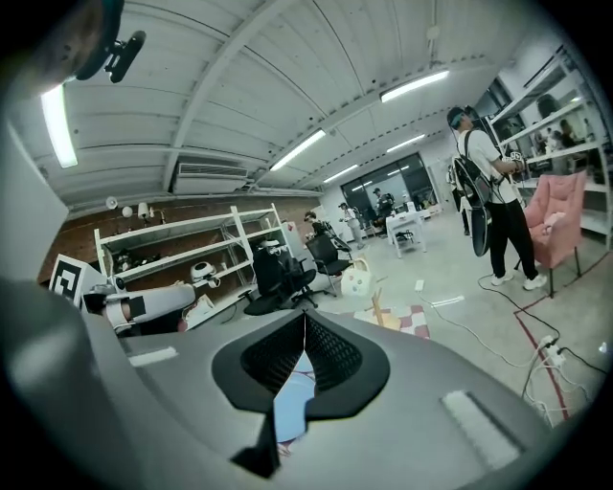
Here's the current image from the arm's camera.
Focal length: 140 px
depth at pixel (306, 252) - 363 cm
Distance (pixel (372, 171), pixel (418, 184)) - 168 cm
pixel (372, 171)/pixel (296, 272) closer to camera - pixel (296, 272)
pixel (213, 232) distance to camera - 244 cm
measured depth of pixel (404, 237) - 335 cm
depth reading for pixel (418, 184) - 403 cm
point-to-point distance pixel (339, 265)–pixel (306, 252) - 149 cm
